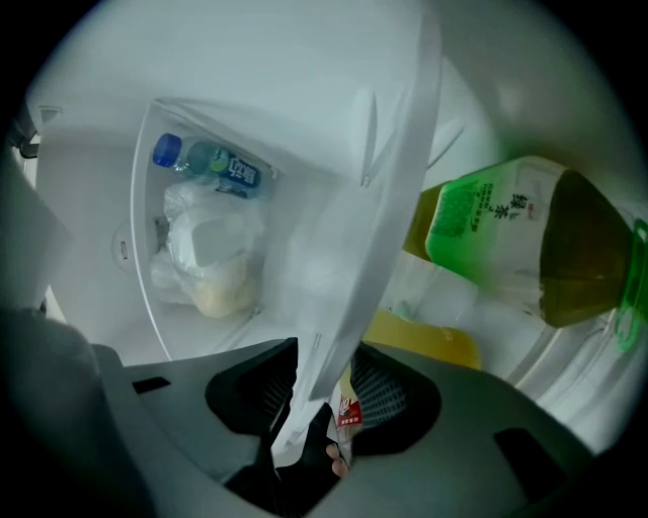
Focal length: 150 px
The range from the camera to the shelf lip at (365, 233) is 32 centimetres.
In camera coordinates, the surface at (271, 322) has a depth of 41 centimetres.
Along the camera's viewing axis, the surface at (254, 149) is 20 centimetres out.
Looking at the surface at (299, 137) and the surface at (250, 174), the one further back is the surface at (250, 174).
